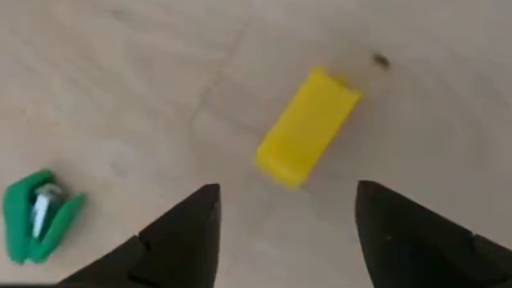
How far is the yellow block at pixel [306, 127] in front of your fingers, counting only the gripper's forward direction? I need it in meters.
Around 0.026 m.

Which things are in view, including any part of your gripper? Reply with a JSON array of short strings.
["yellow block", "green object with a silvery part", "small dark speck", "black gripper fingers", "pale surface"]

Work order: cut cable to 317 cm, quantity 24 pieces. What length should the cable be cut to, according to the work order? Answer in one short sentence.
The cable should be cut to 317 cm.

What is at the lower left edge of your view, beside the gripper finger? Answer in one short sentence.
It is a small green object with a silvery piece in its middle.

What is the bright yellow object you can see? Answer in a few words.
A yellow rectangular block

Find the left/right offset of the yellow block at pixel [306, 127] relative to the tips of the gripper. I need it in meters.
0.008 m to the right.

